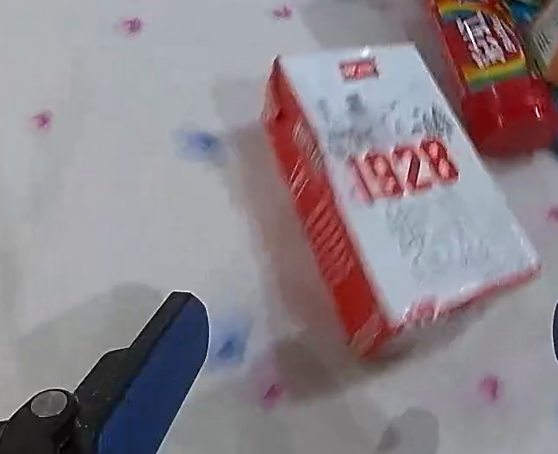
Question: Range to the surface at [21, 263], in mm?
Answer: 140 mm

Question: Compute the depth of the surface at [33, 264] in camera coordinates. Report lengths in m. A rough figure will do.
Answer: 0.14 m

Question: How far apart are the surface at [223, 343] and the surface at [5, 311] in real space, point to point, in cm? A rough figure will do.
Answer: 6 cm

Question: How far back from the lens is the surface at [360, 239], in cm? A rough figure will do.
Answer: 13 cm

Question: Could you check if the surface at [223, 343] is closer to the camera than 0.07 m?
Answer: no

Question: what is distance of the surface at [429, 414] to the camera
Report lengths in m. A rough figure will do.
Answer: 0.14 m

